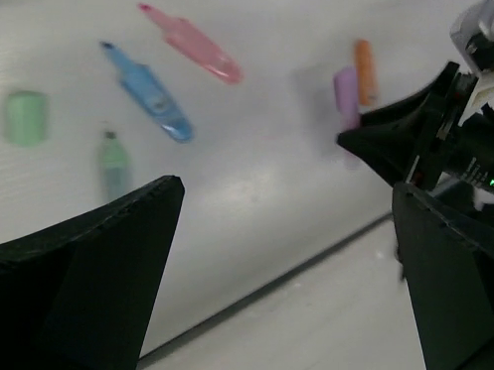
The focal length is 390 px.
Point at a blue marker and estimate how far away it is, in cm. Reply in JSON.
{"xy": [137, 79], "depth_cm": 34.6}
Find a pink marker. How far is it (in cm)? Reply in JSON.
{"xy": [182, 35], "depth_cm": 36.5}
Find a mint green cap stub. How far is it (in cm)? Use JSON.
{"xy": [27, 107], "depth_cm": 30.2}
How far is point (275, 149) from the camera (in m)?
0.453
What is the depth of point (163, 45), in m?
0.365
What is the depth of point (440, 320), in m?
0.097
